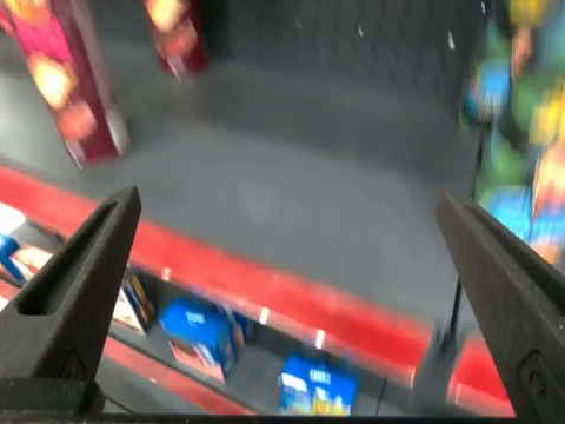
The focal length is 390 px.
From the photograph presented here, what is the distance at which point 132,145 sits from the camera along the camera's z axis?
40.9 cm

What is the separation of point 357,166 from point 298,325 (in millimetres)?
164

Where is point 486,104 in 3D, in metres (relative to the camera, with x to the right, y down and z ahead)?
(0.185, -0.098, 0.355)

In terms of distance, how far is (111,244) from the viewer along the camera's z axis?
0.309 feet

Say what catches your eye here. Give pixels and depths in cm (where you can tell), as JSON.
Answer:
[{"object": "green can", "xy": [547, 130]}, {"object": "maroon cans", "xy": [71, 81], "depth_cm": 33.1}]

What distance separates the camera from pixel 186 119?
1.440 ft

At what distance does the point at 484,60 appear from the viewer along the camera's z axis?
33.4cm

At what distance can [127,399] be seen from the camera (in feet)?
2.569

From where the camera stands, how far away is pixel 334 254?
0.999ft

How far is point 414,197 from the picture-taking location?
345mm

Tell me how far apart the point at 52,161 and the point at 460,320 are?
0.406 metres

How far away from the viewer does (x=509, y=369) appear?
0.290 ft

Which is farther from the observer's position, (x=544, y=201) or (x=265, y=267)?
(x=265, y=267)

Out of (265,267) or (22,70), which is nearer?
(265,267)

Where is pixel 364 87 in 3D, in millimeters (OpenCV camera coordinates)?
(99, -151, 470)

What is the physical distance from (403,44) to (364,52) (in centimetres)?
4.6

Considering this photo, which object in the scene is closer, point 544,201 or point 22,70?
point 544,201

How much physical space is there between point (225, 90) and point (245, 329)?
1.307 ft
